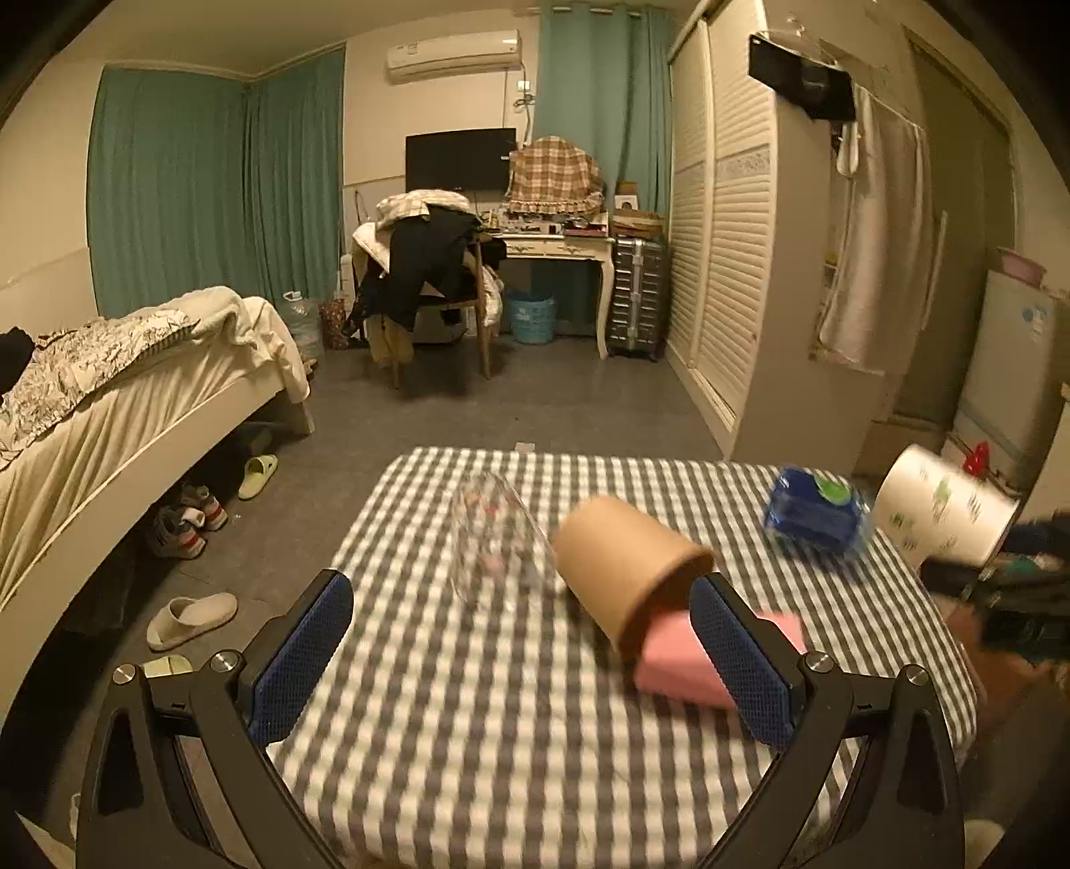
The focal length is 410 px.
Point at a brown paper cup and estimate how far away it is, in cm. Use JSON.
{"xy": [629, 568], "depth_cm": 22.8}
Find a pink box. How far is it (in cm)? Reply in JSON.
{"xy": [674, 665], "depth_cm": 20.0}
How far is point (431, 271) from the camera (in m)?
1.44
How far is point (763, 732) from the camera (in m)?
0.06
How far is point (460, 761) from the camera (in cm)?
18.7
